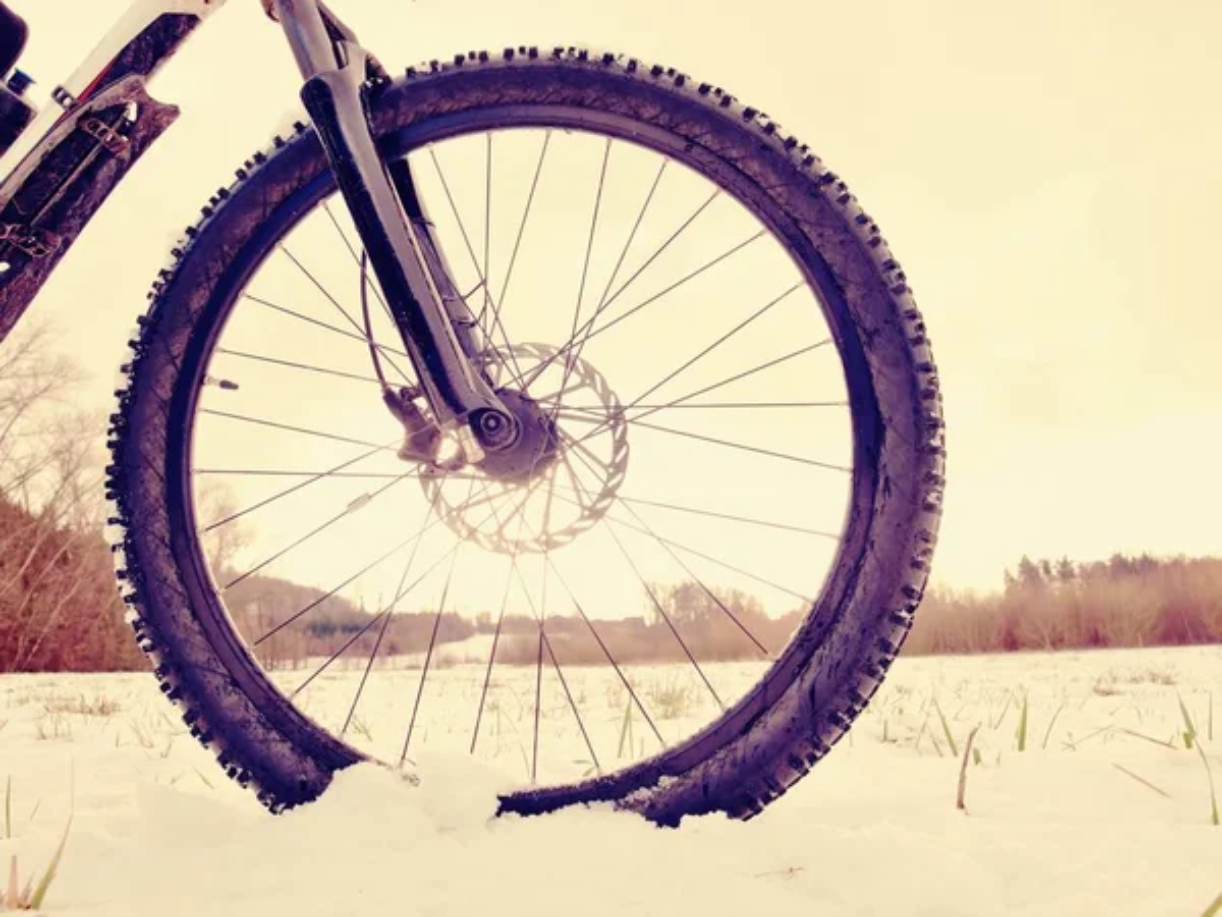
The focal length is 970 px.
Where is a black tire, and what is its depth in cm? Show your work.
Pixel: (868, 538)
Endpoints: (110, 483), (941, 422)
Span in pixels = sqrt((941 - 110)^2 + (483 - 422)^2) = 833 px
True span ≈ 71.0 cm
Distance = focal length * true span / span in pixels = 970 * 71.0 / 833 = 82.7 cm
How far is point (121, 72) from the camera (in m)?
0.879
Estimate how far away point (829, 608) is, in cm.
77.7
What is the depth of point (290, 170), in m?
0.890
